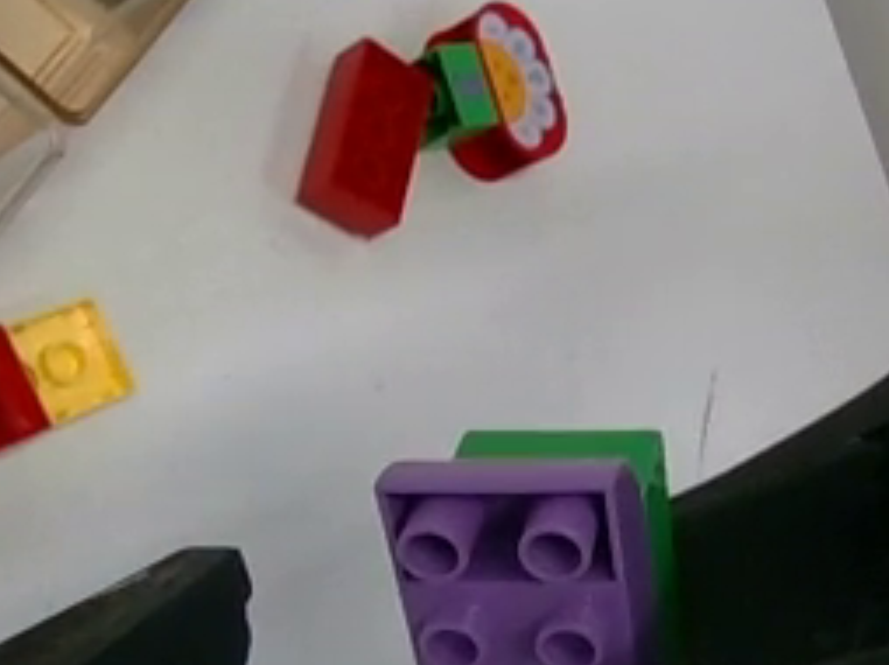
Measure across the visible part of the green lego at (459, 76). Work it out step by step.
Physical size ≈ 3.5 cm
Edges: (458, 43), (462, 134)
Size in the image = sqrt((462 - 458)^2 + (134 - 43)^2) = 91 px
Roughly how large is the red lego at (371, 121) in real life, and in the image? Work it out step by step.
Physical size ≈ 6.6 cm
Edges: (343, 224), (391, 52)
Size in the image = sqrt((391 - 343)^2 + (224 - 52)^2) = 179 px
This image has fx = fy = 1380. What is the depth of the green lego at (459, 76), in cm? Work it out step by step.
Distance = focal length * physical size / size in the image = 1380 * 3.5 / 91 = 53.1 cm
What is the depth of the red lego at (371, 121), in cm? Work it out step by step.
Distance = focal length * physical size / size in the image = 1380 * 6.6 / 179 = 50.9 cm
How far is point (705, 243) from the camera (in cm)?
65.3
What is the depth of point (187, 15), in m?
0.463
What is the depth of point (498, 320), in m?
0.544
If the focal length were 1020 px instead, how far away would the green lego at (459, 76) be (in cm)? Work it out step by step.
Distance = focal length * physical size / size in the image = 1020 * 3.5 / 91 = 39.2 cm
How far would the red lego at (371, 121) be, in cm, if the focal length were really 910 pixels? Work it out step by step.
Distance = focal length * physical size / size in the image = 910 * 6.6 / 179 = 33.6 cm
